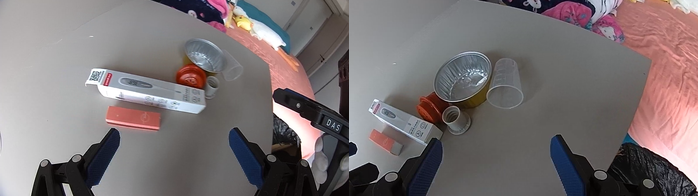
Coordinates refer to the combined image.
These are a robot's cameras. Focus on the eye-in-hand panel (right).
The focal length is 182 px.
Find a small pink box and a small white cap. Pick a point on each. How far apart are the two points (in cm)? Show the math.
Small pink box: at (386, 142), depth ≈ 22.1 cm
Small white cap: at (457, 120), depth ≈ 20.6 cm
Offset across the image ≈ 12.0 cm
Depth offset = 22.1 − 20.6 = 1.5 cm
Distance = √(offset across the image² + depth offset²) = √(12.0² + 1.5²) = 12.1 cm
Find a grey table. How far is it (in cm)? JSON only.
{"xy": [555, 86], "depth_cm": 22.7}
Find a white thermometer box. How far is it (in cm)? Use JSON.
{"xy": [405, 120], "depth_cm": 22.4}
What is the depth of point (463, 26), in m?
0.37
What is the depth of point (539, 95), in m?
0.23
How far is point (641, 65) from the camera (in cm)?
20.6
